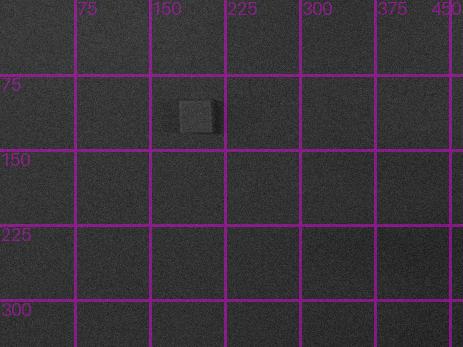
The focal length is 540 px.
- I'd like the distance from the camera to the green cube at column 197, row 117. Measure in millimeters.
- approx. 574 mm
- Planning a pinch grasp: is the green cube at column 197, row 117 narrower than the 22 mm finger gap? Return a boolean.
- false
